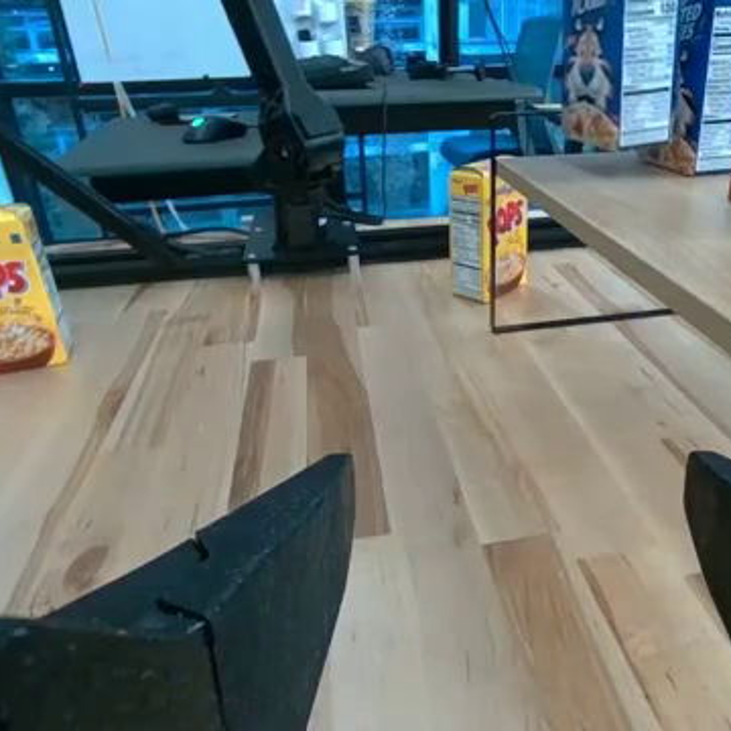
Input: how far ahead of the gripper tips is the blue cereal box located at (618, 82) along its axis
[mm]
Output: ~321 millimetres
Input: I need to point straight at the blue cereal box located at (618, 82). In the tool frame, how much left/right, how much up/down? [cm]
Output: right by 7.8 centimetres; up by 7.8 centimetres
